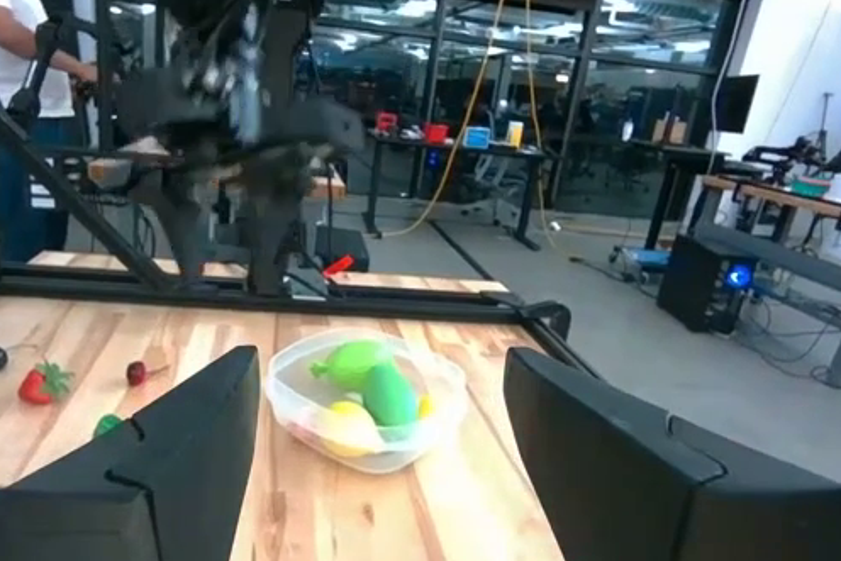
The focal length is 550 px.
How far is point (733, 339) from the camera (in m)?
3.043
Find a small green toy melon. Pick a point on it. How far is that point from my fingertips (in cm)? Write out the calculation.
Where the fingertips would meet: at (400, 370), depth ≈ 10.9 cm
Small green toy melon: at (356, 355), depth ≈ 53.6 cm
Forward = object depth - fingertip depth = 53.6 - 10.9 = 42.7 cm
Right of the fingertips ≈ -0.1 cm
Down from the fingertips ≈ 5.8 cm
Distance = sqrt(forward^2 + right^2 + down^2) = sqrt(42.7^2 + (-0.1)^2 + 5.8^2) = 43.1 cm
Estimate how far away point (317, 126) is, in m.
0.355
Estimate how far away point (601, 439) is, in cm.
7.6
